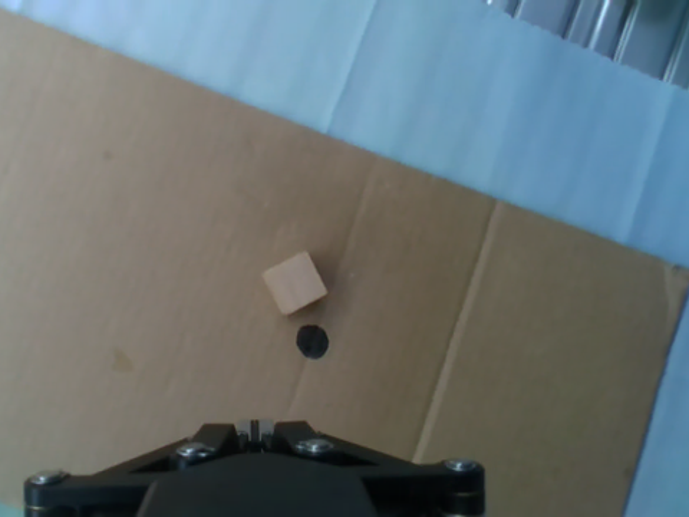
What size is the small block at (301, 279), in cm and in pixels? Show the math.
True size ≈ 3.0 cm
Endpoints: (273, 294), (317, 272)
Size in the image = √((317 − 273)² + (294 − 272)²) = 49 px
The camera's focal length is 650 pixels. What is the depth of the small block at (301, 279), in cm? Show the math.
Distance = focal length × true size ÷ size in the image = 650 × 3.0 ÷ 49 = 39.8 cm
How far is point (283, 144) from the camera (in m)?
0.420
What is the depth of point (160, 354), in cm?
40.4
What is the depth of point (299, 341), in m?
0.412
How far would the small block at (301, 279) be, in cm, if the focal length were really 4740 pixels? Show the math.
Distance = focal length × true size ÷ size in the image = 4740 × 3.0 ÷ 49 = 290.2 cm
